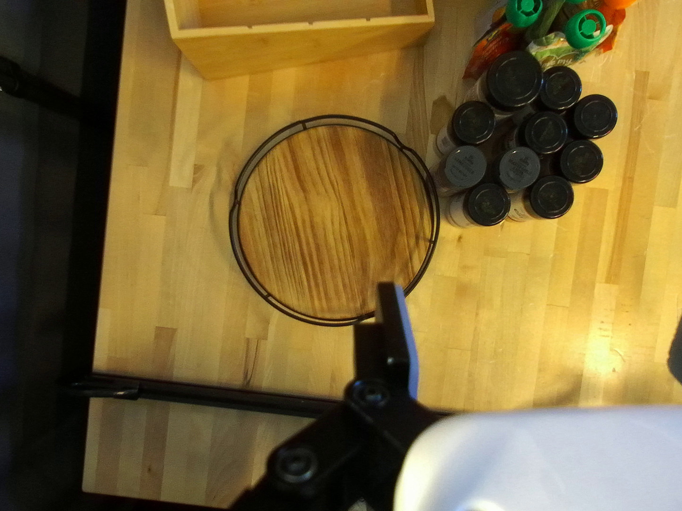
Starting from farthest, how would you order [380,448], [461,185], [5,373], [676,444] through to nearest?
[5,373], [461,185], [380,448], [676,444]

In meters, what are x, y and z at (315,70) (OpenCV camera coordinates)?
(-0.031, -0.224, 0.606)

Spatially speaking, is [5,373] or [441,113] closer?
[441,113]

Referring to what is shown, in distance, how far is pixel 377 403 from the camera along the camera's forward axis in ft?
0.333

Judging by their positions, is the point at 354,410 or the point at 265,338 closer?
the point at 354,410

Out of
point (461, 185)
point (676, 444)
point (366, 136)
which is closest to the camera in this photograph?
point (676, 444)

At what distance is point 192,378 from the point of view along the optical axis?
61.9cm

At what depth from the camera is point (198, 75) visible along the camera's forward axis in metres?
0.606

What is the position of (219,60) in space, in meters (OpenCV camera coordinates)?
(-0.133, -0.212, 0.544)

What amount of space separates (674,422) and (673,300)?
643mm

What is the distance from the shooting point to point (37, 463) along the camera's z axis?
0.734m

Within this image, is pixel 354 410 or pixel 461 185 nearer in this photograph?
pixel 354 410

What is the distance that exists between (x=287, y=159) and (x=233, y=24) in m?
0.177

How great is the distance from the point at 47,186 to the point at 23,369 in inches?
10.41

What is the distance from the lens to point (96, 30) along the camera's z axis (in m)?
0.790

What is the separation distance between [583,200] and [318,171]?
0.325 metres

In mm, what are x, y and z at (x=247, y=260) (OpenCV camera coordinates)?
(-111, 7, 590)

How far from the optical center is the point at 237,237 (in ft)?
1.933

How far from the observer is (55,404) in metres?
0.769

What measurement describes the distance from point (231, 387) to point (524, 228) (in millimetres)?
413

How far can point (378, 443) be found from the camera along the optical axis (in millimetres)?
96

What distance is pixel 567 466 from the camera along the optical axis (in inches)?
2.79

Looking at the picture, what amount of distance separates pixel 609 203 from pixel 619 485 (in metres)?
0.622
